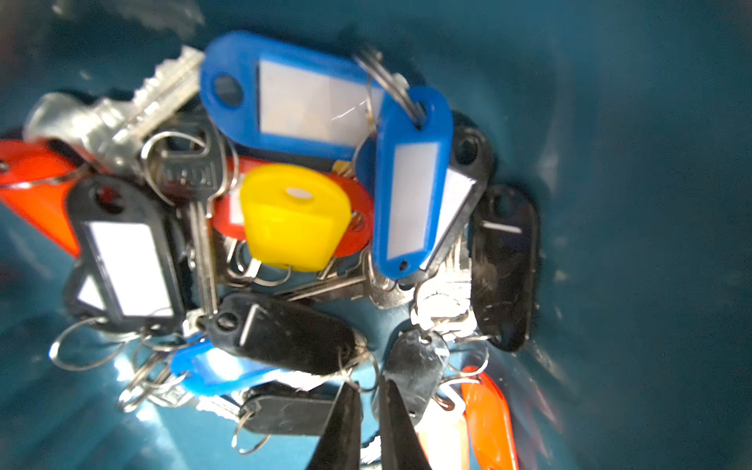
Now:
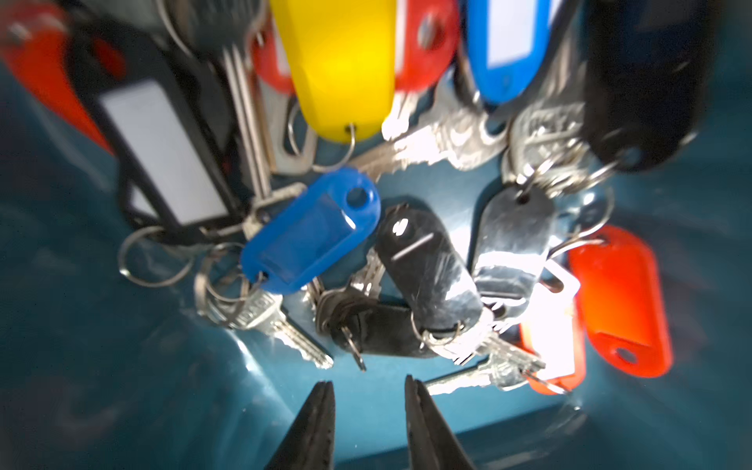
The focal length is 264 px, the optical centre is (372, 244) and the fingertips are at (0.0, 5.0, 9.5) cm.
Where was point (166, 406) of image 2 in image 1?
out of view
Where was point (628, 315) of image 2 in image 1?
[494, 443]
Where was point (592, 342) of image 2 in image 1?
[475, 455]
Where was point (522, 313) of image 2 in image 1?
[416, 424]
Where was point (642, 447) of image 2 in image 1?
out of view
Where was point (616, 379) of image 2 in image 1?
out of view
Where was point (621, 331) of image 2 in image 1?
[491, 453]
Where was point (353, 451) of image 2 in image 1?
out of view
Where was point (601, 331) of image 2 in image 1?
[480, 450]
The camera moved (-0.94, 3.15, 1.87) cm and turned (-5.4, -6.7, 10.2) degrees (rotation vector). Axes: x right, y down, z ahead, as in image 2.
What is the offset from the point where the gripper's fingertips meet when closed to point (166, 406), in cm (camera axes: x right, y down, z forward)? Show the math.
Same point in image 1: out of view, so can't triangulate
Depth by eye ≈ 7.9 cm
Right of the camera ≈ -6.2 cm
Down from the camera ≈ 4.5 cm
Offset = (right, down, depth) − fingertips = (-6.2, 4.5, 7.9) − (0.0, 5.0, 9.5) = (-6.2, -0.5, -1.6) cm
Between the fingers? no
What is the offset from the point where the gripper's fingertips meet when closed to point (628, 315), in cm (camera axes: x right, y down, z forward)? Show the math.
Same point in image 1: (494, 443)
Lens distortion: small, but non-square pixels can throw off triangulation
Depth by eye ≈ 8.1 cm
Right of the camera ≈ 7.9 cm
Down from the camera ≈ 2.0 cm
Offset = (right, down, depth) − fingertips = (7.9, 2.0, 8.1) − (0.0, 5.0, 9.5) = (7.9, -3.0, -1.4) cm
Between the fingers? no
